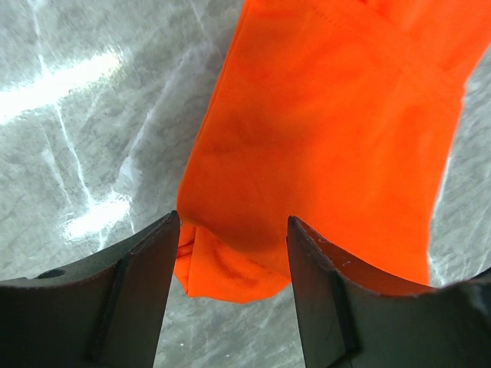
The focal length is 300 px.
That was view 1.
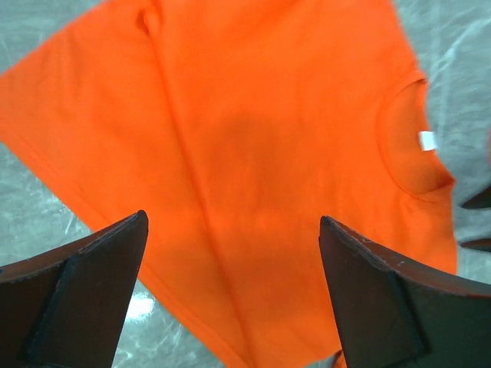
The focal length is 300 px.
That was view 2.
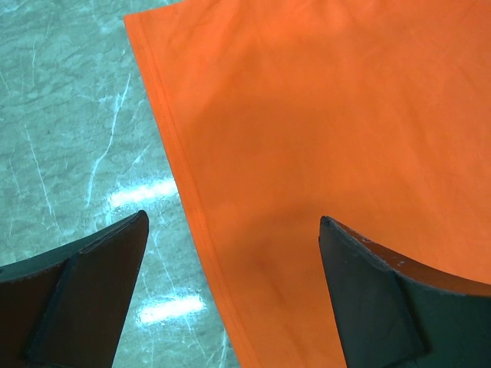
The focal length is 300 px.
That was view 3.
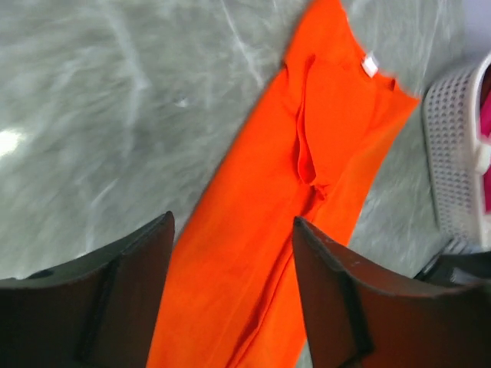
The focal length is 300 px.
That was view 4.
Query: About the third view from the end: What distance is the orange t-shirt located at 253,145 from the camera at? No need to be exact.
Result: 0.35 metres
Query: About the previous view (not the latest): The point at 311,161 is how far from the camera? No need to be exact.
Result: 0.29 metres
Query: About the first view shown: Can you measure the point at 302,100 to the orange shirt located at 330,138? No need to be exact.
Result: 0.03 metres
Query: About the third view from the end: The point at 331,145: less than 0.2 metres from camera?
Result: No
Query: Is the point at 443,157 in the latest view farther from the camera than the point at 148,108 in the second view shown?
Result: Yes
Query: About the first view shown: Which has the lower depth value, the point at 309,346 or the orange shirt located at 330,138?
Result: The point at 309,346
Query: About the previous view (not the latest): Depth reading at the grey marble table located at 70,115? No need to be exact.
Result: 0.28 metres
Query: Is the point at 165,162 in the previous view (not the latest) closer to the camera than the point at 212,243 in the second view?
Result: Yes
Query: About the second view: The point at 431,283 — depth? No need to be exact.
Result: 0.07 metres
